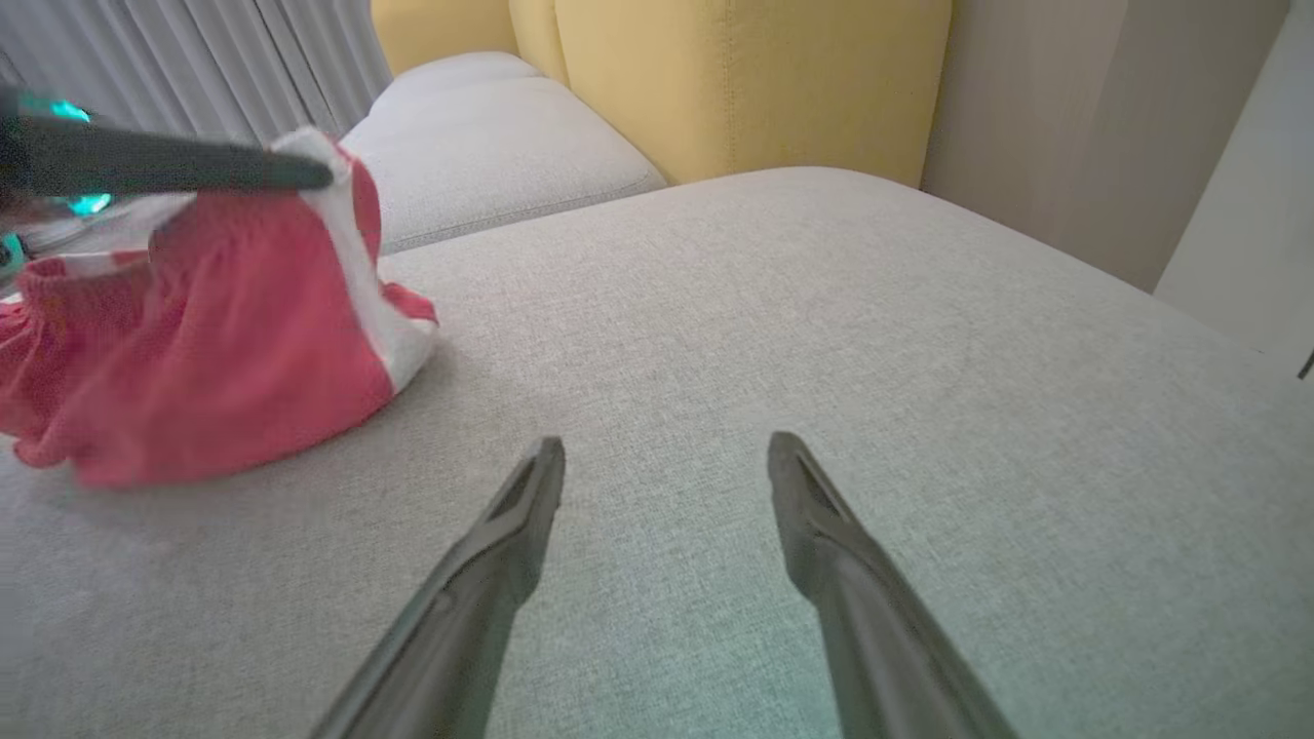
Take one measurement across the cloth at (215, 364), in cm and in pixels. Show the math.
Physical span ≈ 9.8 cm
Edges: (143, 221), (265, 463)
Span in pixels = √((265 - 143)² + (463 - 221)²) = 271 px
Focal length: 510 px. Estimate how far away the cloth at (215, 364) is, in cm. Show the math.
Depth = focal length × physical span / span in pixels = 510 × 9.8 / 271 = 18.4 cm
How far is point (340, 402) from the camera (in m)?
0.210
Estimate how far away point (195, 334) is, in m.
0.176
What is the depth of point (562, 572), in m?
0.172
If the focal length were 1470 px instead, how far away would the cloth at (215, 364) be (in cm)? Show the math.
Depth = focal length × physical span / span in pixels = 1470 × 9.8 / 271 = 53.2 cm
